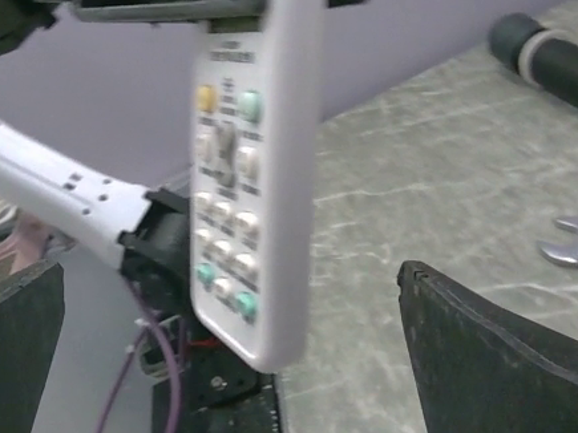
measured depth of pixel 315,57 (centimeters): 13.6
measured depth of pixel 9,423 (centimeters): 11.2
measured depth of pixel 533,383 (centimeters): 8.0
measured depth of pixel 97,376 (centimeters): 61.0
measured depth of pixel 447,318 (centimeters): 11.3
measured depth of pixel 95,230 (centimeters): 47.3
